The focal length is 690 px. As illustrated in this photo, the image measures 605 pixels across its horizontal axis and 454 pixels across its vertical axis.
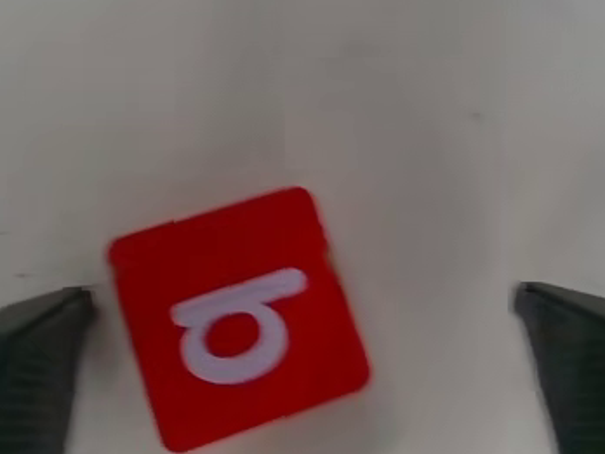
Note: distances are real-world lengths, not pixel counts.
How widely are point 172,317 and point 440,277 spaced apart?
0.044 metres

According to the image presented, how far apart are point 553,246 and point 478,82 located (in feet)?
0.098

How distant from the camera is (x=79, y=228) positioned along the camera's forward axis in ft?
0.341

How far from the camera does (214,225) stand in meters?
0.097

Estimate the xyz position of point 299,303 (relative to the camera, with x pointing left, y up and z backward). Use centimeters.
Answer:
(0.0, -1.1, -9.6)

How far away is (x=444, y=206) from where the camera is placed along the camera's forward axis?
0.113m

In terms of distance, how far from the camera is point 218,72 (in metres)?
0.111

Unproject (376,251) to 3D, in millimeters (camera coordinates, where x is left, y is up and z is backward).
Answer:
(-12, -4, -111)

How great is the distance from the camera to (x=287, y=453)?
102 millimetres

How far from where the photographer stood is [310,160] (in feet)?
0.367

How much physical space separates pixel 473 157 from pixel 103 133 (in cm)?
6.0

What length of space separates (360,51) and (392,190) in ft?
0.078

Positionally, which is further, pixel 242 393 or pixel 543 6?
pixel 543 6

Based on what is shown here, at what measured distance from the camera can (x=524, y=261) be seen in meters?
0.113

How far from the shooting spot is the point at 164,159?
10.8cm

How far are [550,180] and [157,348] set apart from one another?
0.229 ft

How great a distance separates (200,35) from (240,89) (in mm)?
11

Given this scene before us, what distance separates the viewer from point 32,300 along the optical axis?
9.5 cm

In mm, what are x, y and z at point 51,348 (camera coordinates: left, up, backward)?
(31, -15, -82)
